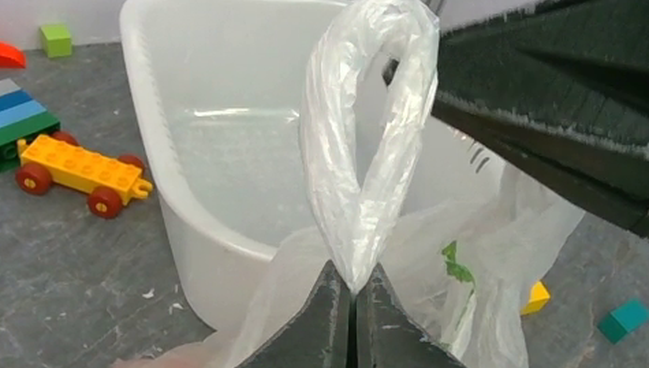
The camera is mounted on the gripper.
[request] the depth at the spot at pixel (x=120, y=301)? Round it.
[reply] 0.48 m
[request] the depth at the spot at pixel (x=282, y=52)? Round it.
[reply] 0.65 m
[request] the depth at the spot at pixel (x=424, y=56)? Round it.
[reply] 0.12 m
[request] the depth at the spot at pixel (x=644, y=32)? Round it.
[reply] 0.14 m
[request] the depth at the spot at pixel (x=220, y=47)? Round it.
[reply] 0.62 m
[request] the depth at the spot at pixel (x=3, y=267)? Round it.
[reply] 0.48 m
